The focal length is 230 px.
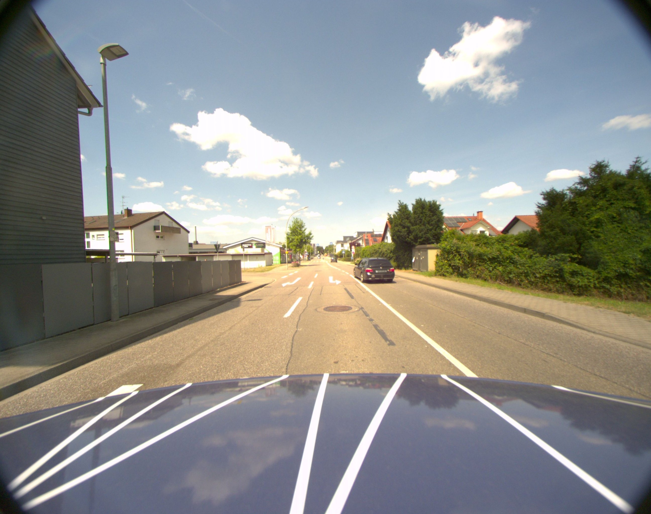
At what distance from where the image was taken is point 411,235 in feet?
63.5

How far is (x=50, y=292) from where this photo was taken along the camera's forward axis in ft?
14.7

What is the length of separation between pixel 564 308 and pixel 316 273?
18.0 meters

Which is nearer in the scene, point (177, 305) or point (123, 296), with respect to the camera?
point (123, 296)

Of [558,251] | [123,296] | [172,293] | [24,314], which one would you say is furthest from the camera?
[558,251]

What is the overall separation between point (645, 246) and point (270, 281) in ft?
68.5

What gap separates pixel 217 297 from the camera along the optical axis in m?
9.87

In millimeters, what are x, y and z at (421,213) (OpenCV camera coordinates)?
(7911, -3886, 19187)

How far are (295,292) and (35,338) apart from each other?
8036 mm

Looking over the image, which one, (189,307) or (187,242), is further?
(187,242)

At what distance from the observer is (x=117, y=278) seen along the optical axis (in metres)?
5.90

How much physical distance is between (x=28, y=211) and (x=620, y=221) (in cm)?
2536

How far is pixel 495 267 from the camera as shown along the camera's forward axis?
13592 mm

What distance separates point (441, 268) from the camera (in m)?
14.1

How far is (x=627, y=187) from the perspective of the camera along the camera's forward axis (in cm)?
1258

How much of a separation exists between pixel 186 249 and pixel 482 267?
5080 centimetres

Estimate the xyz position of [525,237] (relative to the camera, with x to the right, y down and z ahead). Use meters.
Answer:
(13.70, -1.54, 15.81)

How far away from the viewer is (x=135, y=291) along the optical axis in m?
6.45

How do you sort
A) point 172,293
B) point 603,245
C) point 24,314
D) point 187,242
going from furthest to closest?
point 187,242
point 603,245
point 172,293
point 24,314

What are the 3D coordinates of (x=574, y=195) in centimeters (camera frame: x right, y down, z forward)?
(1563, -403, 1442)

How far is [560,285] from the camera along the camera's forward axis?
500 inches

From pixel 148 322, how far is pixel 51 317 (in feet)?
5.92

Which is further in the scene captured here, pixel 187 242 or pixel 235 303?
pixel 187 242
